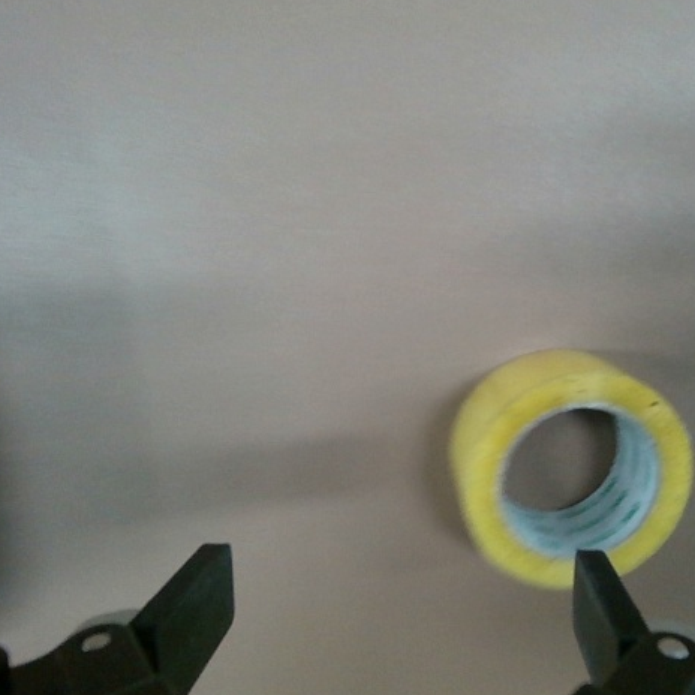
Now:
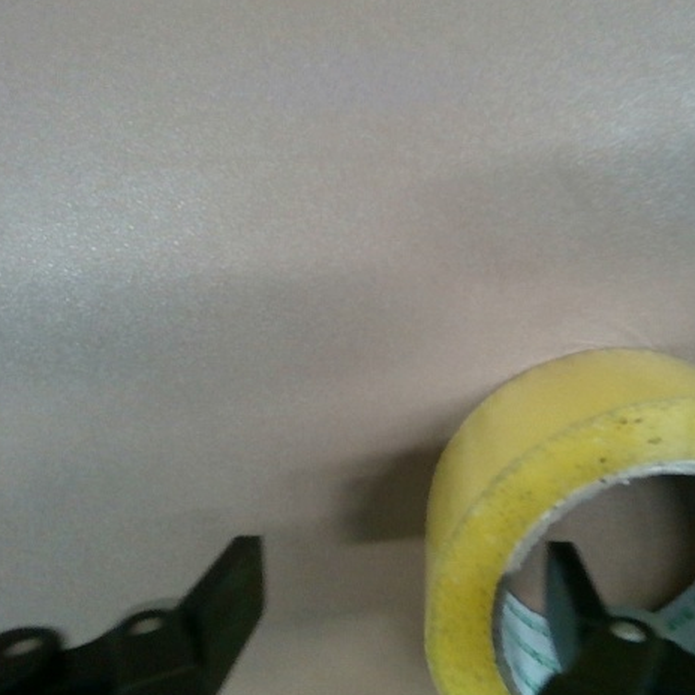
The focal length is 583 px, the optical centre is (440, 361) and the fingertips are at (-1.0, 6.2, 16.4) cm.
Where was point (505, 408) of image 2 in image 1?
[506, 374]
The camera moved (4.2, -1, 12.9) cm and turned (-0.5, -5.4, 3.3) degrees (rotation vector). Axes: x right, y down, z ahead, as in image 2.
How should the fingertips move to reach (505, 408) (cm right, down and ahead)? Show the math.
Same point in image 1: (506, 374)
Lens distortion: small
Without the rotation = (506, 374) rotated by (0.5, 5.4, -3.3) degrees = (563, 364)
Shift in x = 563 − 505 = 58 px
Pixels from centre = 563 − 440 = 123 px
Depth = (focal length × move right − pixels from centre × move ahead) / shift = (583 × 4.2 − 123 × 12.9) / 58 = (2448.6 − 1586.7) / 58 = 861.9 / 58 = 14.9 cm
Right of the camera = (x − centre x) × depth / focal length = (505 − 440) × 14.9 / 583 = 1.7 cm
Down from the camera = (y − centre y) × depth / focal length = (408 − 361) × 14.9 / 583 = 1.2 cm
Offset = (right, down, depth) − fingertips = (1.7, 1.2, 14.9) − (-1.0, 6.2, 16.4) = (2.7, -5.0, -1.5) cm
Would closing now pinch that exact spot? no
